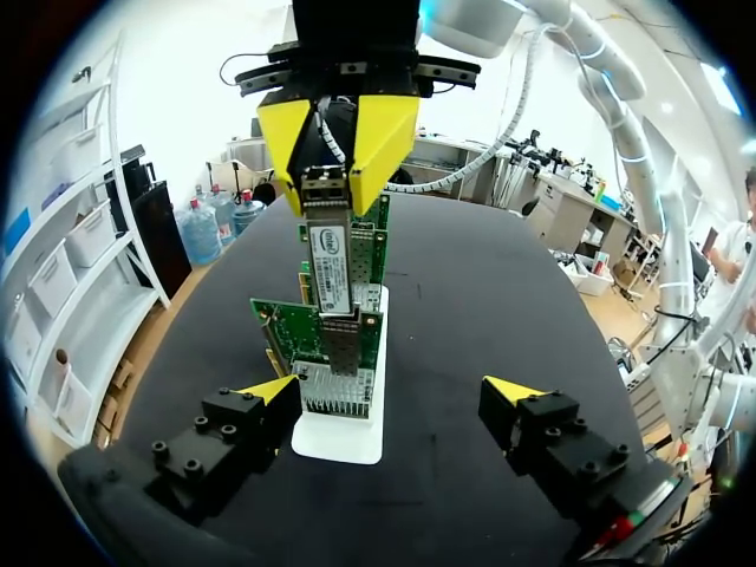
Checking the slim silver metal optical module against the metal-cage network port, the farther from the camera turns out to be the metal-cage network port.
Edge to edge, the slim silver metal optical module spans 1.5 centimeters.
